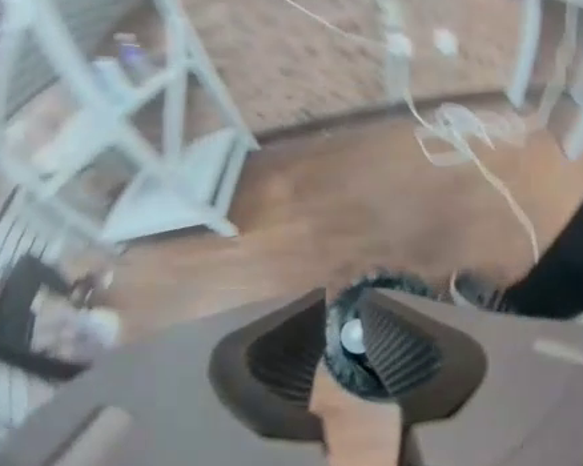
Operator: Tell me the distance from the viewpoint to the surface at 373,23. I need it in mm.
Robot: 465
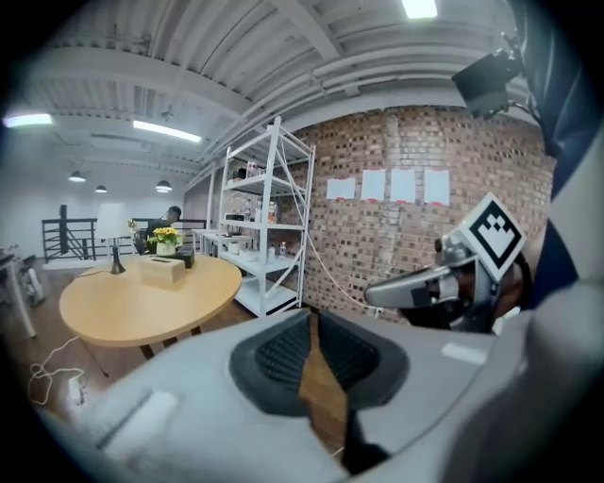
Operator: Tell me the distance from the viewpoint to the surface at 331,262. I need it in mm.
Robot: 1382
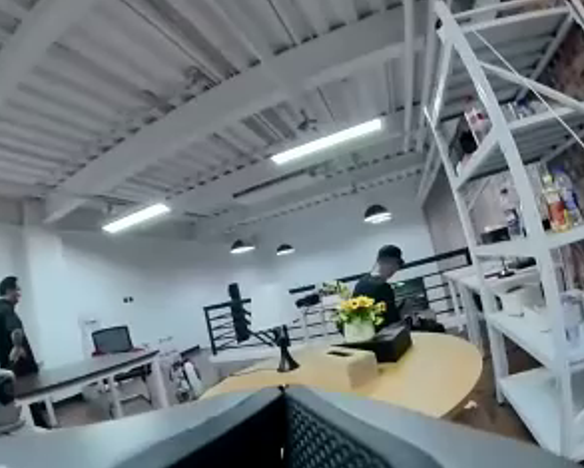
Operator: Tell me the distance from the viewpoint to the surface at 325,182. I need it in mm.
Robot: 4522
